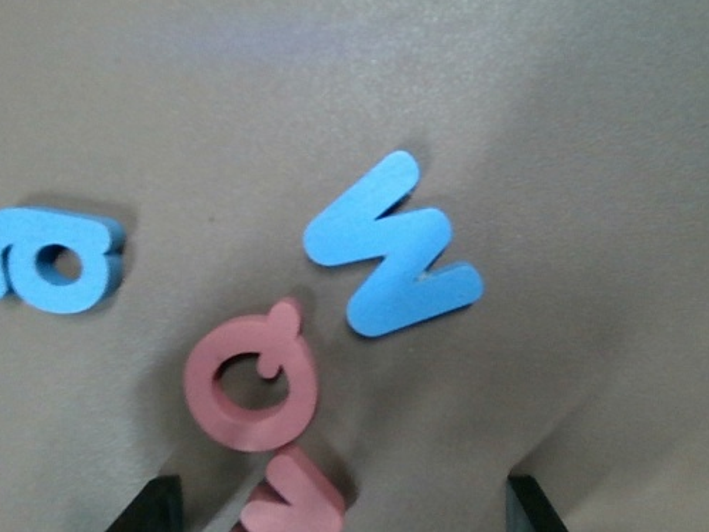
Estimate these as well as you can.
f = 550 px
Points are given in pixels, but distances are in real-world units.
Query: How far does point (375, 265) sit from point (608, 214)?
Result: My estimate is 5.7 cm.
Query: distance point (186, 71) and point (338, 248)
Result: Estimated: 5.4 cm.
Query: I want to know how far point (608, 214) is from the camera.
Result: Maybe 12.8 cm.
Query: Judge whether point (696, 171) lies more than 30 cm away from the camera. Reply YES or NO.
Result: NO
